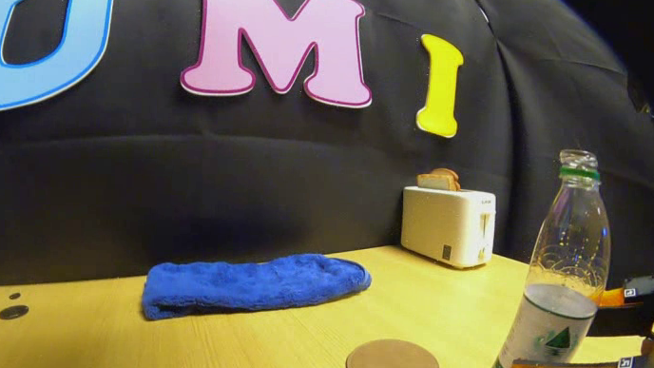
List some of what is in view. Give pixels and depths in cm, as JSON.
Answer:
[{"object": "coaster", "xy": [393, 366], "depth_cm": 24.9}, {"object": "table", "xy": [66, 358], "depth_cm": 18.2}, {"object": "white toaster", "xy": [448, 225], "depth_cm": 57.7}, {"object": "blue towel", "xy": [250, 283], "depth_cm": 41.6}]

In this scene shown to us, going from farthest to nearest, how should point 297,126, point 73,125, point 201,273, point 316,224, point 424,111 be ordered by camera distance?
point 424,111, point 316,224, point 297,126, point 201,273, point 73,125

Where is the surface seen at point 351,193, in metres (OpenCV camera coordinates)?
(0.047, 0.019, 0.593)

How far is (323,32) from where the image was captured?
0.50 metres

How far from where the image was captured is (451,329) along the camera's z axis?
32.7 cm

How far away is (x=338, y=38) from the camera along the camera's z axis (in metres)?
0.52

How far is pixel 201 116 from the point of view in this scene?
42.8cm

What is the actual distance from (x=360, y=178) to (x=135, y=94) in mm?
427

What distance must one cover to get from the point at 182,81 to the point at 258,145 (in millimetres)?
165

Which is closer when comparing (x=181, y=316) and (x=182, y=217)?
(x=181, y=316)

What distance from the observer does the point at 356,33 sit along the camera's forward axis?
0.54 meters

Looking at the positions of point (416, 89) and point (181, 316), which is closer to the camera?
point (181, 316)

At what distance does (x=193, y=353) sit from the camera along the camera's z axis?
0.25 meters

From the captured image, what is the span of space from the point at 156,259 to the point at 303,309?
0.27 m

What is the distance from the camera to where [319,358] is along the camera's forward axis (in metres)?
0.27

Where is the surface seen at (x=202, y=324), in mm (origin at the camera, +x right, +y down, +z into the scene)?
(-147, 198, 315)

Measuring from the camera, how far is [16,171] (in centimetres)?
27.8

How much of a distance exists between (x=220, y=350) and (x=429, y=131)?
2.059 ft
